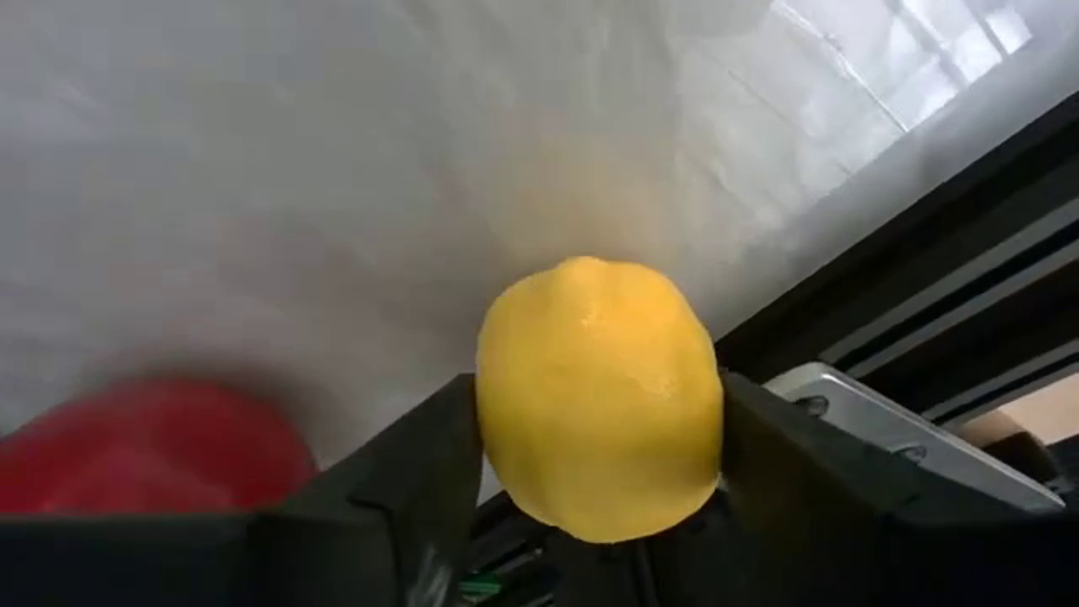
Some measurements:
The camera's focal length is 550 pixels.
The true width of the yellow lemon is 42 millimetres.
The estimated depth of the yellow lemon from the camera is 87 millimetres.
